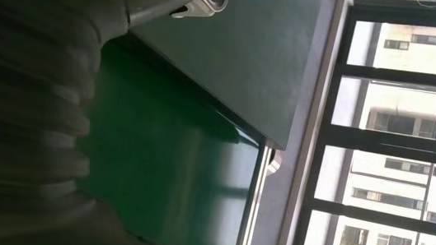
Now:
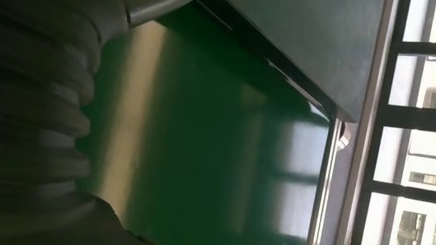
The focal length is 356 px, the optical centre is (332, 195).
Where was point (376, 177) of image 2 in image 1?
[317, 195]
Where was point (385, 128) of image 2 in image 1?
[327, 147]
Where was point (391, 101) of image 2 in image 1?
[334, 121]
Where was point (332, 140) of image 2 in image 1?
[261, 166]
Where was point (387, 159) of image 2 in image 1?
[330, 176]
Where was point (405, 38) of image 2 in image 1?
[349, 61]
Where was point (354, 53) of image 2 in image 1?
[284, 82]
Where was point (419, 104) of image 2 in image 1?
[363, 123]
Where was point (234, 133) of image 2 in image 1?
[145, 163]
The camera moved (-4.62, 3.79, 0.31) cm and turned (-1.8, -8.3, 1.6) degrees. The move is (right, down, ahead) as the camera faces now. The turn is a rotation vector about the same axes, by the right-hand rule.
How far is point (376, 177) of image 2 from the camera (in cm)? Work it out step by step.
Match in image 1: (317, 195)
Lens distortion: small
Without the rotation = (317, 195) rotated by (1.8, 8.3, -1.6) degrees = (369, 183)
Shift in x = 369 − 376 = -7 px, too small to triangulate
Estimated depth ≈ 290.0 cm
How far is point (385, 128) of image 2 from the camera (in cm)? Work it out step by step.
Match in image 1: (327, 147)
Lens distortion: small
Without the rotation = (327, 147) rotated by (1.8, 8.3, -1.6) degrees = (377, 135)
Shift in x = 377 − 385 = -8 px, too small to triangulate
Estimated depth ≈ 293.9 cm
